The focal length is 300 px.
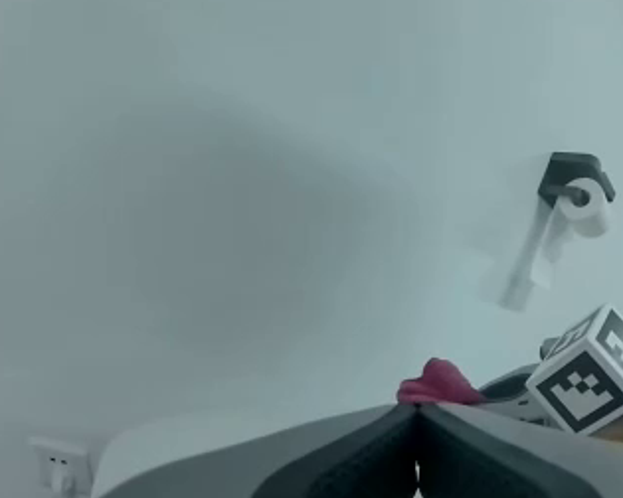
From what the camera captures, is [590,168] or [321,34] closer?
[321,34]

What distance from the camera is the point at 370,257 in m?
0.40

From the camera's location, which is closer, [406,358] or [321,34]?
[321,34]

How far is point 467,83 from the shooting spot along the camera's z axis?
37.1 centimetres

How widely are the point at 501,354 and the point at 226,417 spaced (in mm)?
557

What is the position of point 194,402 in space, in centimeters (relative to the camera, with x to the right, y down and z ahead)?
(-16.2, 19.6, 37.9)

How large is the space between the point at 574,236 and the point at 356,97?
24.89 inches

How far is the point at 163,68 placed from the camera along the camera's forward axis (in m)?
0.28

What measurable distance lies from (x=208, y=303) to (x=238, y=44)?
284 mm

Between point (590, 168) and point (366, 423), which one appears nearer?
point (366, 423)

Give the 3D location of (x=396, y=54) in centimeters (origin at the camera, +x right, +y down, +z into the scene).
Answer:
(9.4, -25.3, 33.7)

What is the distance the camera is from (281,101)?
0.32 m

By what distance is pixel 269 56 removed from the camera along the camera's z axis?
12.05 inches

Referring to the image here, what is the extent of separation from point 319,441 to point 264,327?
0.31 metres

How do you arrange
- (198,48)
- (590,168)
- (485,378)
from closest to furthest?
1. (198,48)
2. (590,168)
3. (485,378)

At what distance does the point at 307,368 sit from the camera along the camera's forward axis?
415 millimetres

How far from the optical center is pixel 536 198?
1.536 feet

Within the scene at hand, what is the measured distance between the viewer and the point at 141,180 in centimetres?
30.8

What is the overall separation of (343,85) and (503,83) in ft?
0.94

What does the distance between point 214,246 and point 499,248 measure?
0.46 m

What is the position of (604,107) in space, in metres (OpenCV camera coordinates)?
(0.705, -0.383, 0.474)

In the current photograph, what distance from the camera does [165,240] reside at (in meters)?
0.33

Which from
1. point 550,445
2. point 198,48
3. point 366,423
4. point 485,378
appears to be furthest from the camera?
point 485,378
